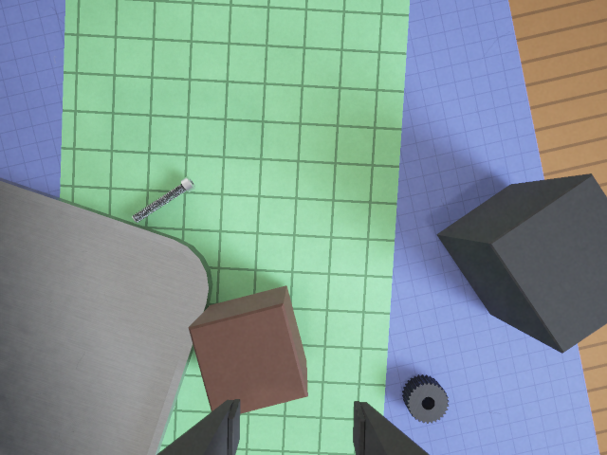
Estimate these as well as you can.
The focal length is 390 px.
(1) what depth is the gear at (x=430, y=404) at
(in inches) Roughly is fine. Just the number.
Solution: 10
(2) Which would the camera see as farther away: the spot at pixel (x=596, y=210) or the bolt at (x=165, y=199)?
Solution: bolt at (x=165, y=199)
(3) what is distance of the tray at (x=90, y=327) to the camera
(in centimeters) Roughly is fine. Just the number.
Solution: 26
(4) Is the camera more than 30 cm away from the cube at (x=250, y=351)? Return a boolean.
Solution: False
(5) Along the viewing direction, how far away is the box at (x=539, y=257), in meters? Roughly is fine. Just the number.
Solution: 0.19
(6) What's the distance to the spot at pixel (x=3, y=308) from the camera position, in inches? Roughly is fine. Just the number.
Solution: 10
